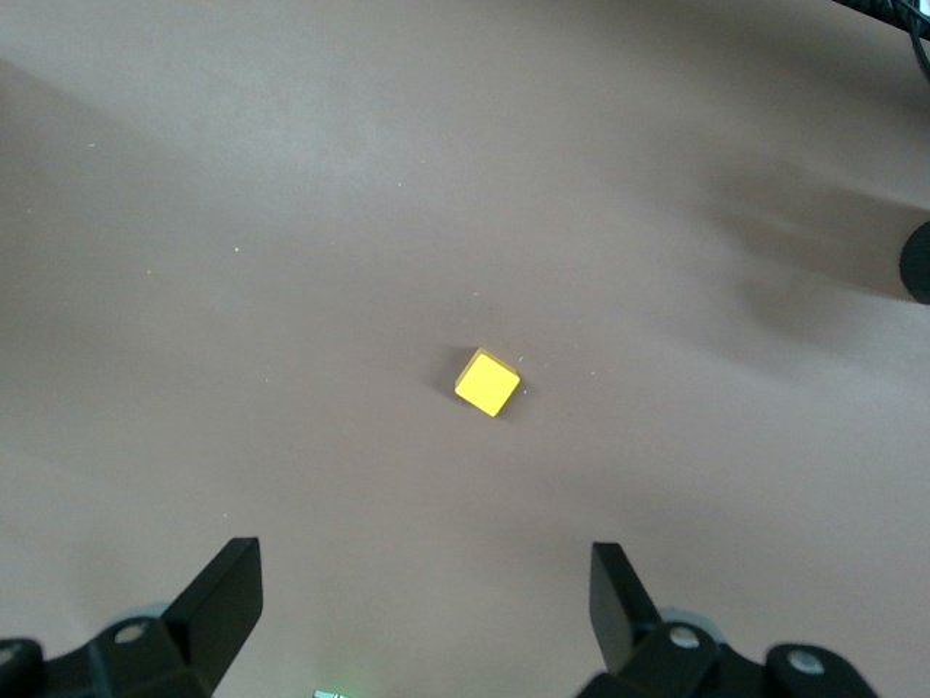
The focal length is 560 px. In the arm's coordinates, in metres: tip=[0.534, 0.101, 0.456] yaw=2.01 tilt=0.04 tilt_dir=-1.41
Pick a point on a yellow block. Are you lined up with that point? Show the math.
Yellow block: pixel (488, 381)
Where the gripper would land: (468, 364)
Gap right in the picture: about 0.021 m
Gap up in the picture: about -0.016 m
Picture right, in the arm's axes = (cos(yaw), sin(yaw)) = (cos(2.01), sin(2.01)) = (-0.425, 0.905)
Picture up, in the arm's axes = (-sin(yaw), cos(yaw)) = (-0.905, -0.425)
Move = gap right * picture right + gap up * picture up = 0.021 * (-0.425, 0.905) + (-0.016) * (-0.905, -0.425) = (0.006, 0.026) m
Goal = tip + move = (0.534, 0.101) + (0.006, 0.026) = (0.540, 0.127) m
Distance to move = sqrt(0.006^2 + 0.026^2) = 0.027 m
Lined up (within 0.02 m)? 0.027 >= 0.02, so no
